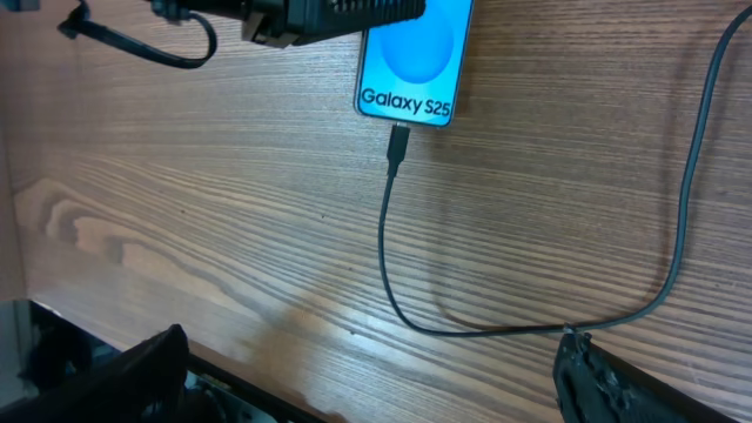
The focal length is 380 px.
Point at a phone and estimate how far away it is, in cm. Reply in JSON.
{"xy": [414, 48], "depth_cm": 24.1}
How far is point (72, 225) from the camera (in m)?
0.58
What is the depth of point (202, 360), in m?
0.47
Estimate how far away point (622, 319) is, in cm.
24.2
